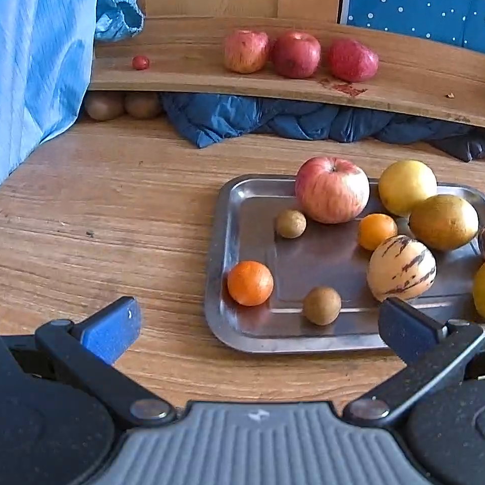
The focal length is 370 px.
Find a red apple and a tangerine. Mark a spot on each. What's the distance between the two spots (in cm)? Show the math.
Red apple: at (330, 186), depth ≈ 31.7 cm
Tangerine: at (249, 282), depth ≈ 26.2 cm
Difference in the image plane ≈ 9.9 cm
Depth difference = 31.7 − 26.2 = 5.5 cm
Total distance = √(difference in the image plane² + depth difference²) = √(9.9² + 5.5²) = 11.3 cm
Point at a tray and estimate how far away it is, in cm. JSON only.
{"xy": [327, 257], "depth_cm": 31.8}
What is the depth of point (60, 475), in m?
0.039
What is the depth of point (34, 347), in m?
0.081
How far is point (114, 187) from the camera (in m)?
0.380
